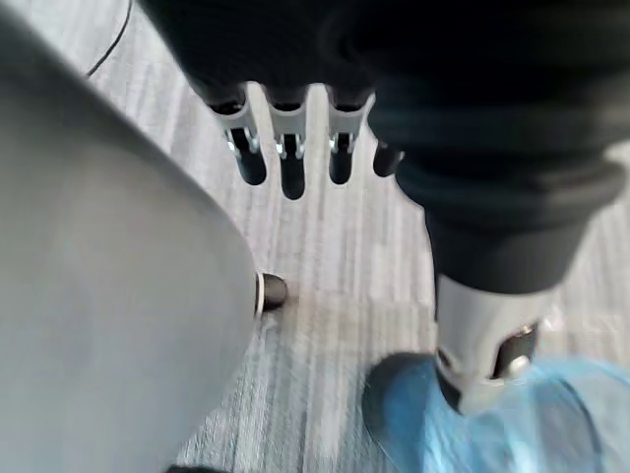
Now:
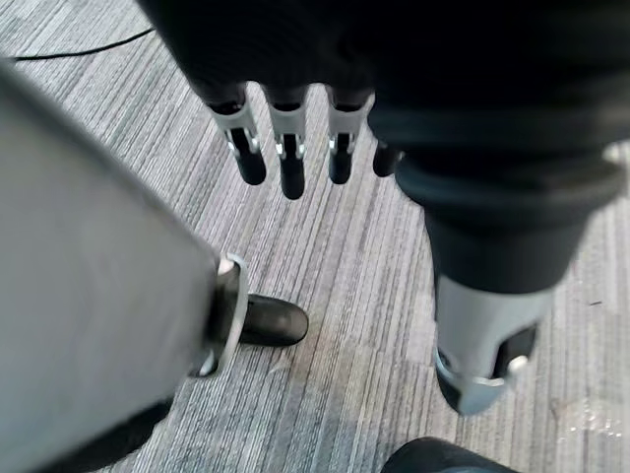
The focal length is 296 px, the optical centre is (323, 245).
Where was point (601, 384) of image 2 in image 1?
hidden
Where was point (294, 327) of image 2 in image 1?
[275, 294]
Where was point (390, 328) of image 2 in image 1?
[354, 278]
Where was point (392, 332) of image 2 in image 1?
[356, 281]
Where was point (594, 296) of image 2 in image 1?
hidden
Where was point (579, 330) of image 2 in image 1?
hidden
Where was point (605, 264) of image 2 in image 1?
hidden
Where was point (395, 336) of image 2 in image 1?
[359, 284]
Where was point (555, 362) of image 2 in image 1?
hidden
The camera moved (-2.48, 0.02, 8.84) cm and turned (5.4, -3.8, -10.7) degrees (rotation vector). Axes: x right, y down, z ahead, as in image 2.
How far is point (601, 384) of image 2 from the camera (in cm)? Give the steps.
Match in image 1: hidden, so can't triangulate
Estimated depth ≈ 49.7 cm
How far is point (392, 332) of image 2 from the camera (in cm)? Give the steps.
Match in image 1: (356, 281)
Lens distortion: small
Corrected for the turn = (356, 281) rotated by (-5.4, 3.8, 10.7) degrees = (367, 318)
Disparity in x = 367 - 392 = -25 px
Pixels from centre = 367 - 323 = 44 px
Depth = (focal length × move right - pixels from centre × move ahead) / disparity = (296 × (-2.48) - 44 × 8.84) / (-25) = (-734.08 - 388.96) / (-25) = -1123.04 / (-25) = 44.9 cm
